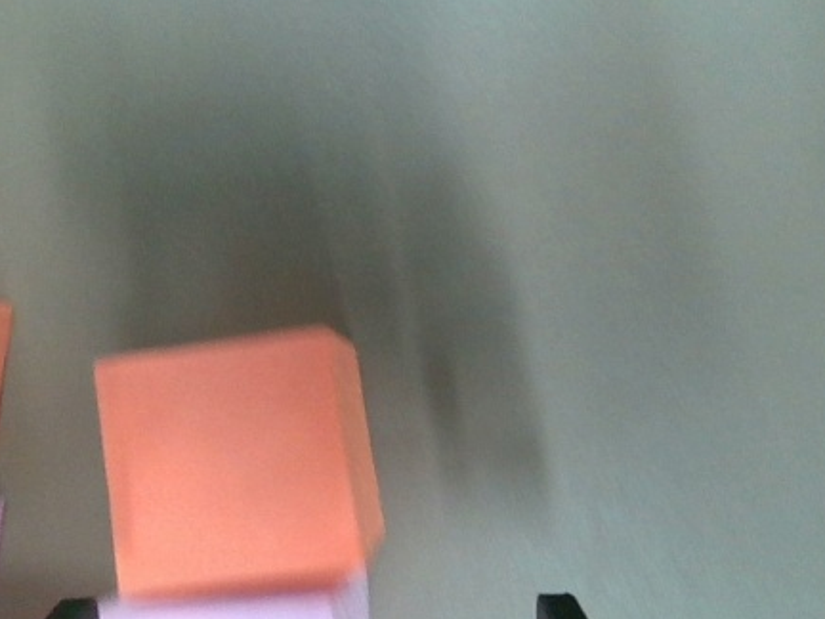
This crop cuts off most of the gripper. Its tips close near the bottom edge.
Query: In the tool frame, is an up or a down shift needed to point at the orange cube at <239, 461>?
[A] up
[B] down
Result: [A]
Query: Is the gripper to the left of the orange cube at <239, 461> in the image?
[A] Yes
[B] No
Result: [B]
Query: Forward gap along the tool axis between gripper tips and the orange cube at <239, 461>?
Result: 1.7 cm
